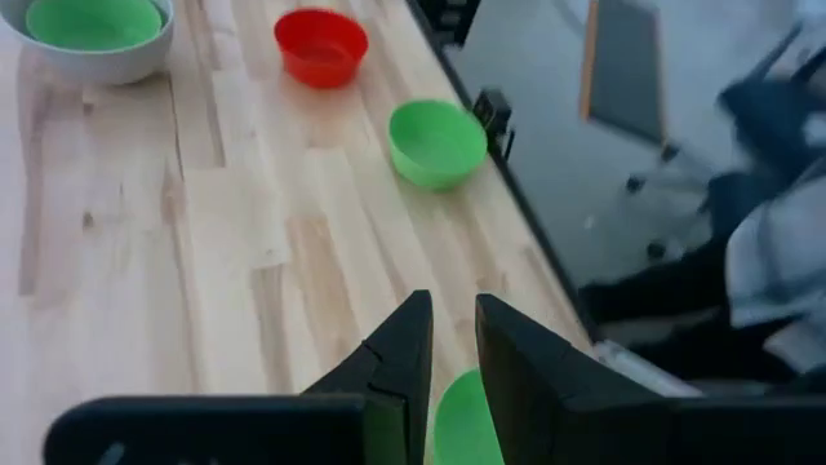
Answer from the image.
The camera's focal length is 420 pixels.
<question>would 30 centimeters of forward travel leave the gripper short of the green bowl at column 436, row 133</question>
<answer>yep</answer>
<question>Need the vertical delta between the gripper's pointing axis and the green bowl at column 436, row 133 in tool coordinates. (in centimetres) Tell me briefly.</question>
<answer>Approximately 0.2 centimeters up.</answer>
